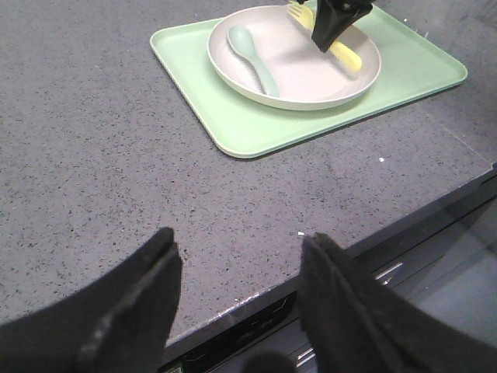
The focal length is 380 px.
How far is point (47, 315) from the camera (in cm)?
7.1
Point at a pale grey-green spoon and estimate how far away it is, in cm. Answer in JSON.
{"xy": [241, 40], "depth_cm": 50.9}
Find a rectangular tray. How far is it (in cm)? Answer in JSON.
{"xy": [247, 128], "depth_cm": 42.6}
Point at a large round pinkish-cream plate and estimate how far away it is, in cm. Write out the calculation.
Pixel: (313, 81)
Edge pixels: (209, 35), (371, 83)
Size in pixels = √((371 - 209)² + (83 - 35)²) = 169 px
True size ≈ 21.2 cm
Depth = focal length · true size / size in pixels = 380 · 21.2 / 169 = 47.7 cm
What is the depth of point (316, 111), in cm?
45.3
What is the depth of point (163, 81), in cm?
47.6
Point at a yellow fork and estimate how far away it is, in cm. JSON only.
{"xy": [303, 15], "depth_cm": 53.0}
